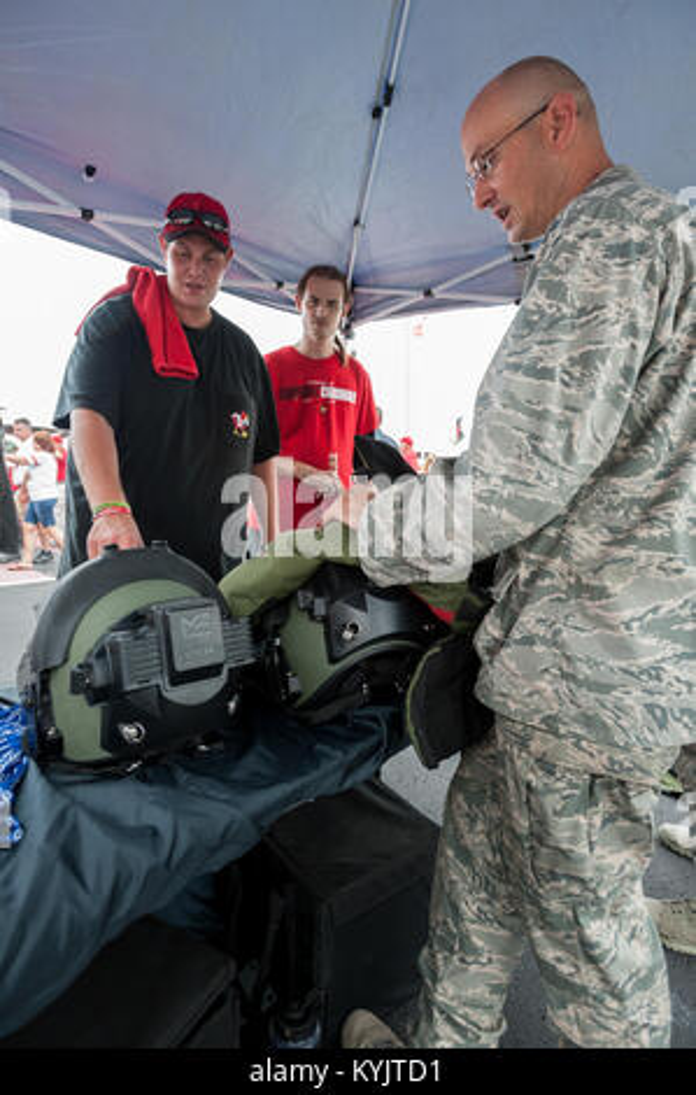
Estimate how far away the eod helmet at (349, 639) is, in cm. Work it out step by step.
Endpoints: (254, 627), (444, 627)
True size ≈ 34.6 cm
Apparent size = 444 - 254 = 190 px
Focal length ≈ 540 px
Distance from the camera = focal length * true size / apparent size = 540 * 34.6 / 190 = 98.3 cm
